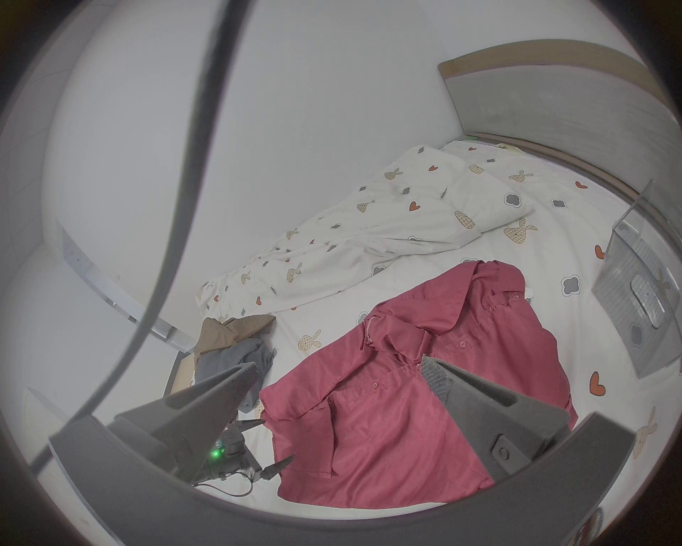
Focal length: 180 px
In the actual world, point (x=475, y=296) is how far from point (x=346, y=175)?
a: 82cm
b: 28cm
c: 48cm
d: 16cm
a

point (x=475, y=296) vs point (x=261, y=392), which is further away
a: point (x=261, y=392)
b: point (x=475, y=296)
a

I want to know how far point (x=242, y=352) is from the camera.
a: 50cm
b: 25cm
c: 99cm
a

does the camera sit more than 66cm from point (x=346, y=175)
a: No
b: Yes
b

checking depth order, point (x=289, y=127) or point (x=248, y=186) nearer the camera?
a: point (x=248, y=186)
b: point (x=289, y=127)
b

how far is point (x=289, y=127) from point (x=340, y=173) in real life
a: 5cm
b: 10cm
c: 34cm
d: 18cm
c

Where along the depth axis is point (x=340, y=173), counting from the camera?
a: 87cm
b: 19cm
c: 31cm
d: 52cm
a

